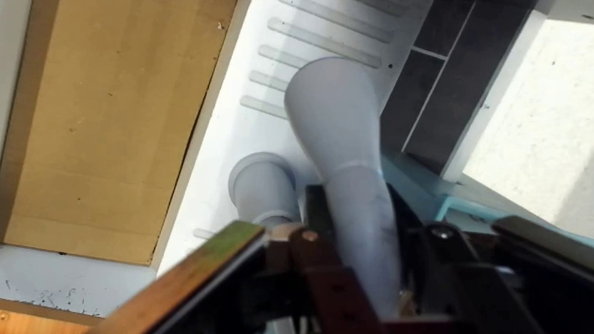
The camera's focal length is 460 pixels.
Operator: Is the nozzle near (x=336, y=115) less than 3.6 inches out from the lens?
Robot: No
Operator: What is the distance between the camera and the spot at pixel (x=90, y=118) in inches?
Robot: About 15.8 inches
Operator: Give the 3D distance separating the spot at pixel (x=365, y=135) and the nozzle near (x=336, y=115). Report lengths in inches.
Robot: About 0.5 inches
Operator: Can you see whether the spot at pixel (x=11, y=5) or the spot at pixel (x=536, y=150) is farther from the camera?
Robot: The spot at pixel (x=536, y=150)
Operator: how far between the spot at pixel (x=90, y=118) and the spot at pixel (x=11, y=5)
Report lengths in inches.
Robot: About 4.5 inches
